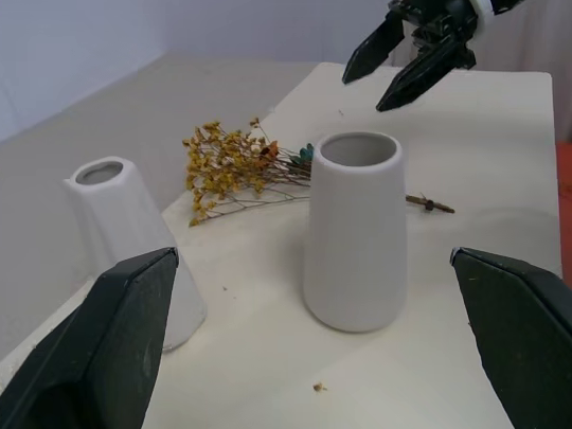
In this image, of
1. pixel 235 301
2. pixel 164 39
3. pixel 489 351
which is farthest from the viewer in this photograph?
pixel 164 39

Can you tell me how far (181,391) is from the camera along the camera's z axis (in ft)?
0.945

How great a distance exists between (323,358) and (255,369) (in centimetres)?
5.0

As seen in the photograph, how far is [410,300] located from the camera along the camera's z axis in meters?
0.336

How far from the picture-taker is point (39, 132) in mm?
662

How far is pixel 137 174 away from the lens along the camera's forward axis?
0.843 ft

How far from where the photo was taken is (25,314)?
0.356 meters

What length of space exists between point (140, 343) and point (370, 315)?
0.816ft

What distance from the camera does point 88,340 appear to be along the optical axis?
0.062m

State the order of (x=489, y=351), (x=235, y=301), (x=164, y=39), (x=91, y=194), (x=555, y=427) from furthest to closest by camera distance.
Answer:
(x=164, y=39), (x=235, y=301), (x=91, y=194), (x=489, y=351), (x=555, y=427)

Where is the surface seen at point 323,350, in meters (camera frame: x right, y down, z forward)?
(0.028, 0.101, 0.306)

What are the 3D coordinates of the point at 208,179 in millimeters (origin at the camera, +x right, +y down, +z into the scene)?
(-85, -38, 454)

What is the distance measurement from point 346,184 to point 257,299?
0.487 feet

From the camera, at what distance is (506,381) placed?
0.266ft

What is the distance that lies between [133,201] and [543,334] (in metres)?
0.229

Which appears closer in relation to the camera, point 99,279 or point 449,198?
point 99,279

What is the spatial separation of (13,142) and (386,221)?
2.071ft

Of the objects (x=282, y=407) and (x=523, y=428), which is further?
(x=282, y=407)

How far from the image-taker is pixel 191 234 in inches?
16.73

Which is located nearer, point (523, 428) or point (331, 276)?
point (523, 428)

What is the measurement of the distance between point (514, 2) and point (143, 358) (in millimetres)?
408

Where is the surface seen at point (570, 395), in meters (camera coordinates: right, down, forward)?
(0.044, 0.028, 0.064)

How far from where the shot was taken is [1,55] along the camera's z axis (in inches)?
25.05
